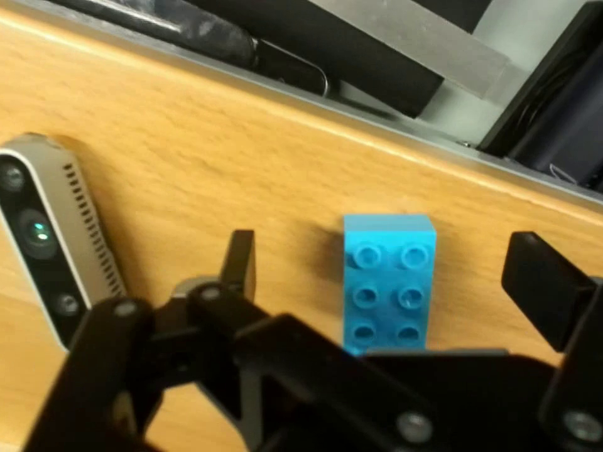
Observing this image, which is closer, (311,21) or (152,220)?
(152,220)

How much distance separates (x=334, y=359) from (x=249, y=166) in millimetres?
113

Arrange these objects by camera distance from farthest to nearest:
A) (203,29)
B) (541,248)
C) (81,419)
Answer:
(203,29)
(541,248)
(81,419)

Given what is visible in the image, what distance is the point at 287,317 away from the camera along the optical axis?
9.6 centimetres

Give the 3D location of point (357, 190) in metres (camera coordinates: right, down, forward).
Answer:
(0.022, -0.014, 0.185)

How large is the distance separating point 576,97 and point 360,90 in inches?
5.65

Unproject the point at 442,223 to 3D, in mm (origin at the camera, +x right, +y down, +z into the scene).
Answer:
(58, -1, 190)

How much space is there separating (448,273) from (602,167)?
7.61 inches

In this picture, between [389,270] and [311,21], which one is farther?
[311,21]

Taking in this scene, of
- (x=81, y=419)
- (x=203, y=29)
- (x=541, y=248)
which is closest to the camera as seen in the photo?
(x=81, y=419)

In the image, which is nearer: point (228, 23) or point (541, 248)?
point (541, 248)

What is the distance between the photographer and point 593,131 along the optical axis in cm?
30.6

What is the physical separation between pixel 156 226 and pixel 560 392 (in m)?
0.16

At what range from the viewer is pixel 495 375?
8.9 cm

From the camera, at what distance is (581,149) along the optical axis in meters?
0.31

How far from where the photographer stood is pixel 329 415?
7.5cm

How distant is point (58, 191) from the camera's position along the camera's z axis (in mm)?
168

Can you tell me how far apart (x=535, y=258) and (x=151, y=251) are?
150 millimetres

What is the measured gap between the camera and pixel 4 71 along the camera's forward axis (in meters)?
0.17

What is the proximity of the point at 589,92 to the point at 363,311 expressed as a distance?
9.47 inches

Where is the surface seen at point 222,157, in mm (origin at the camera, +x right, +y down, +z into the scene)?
(-31, -27, 182)

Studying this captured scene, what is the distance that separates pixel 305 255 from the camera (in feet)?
0.65

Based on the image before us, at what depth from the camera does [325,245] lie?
19.6 centimetres
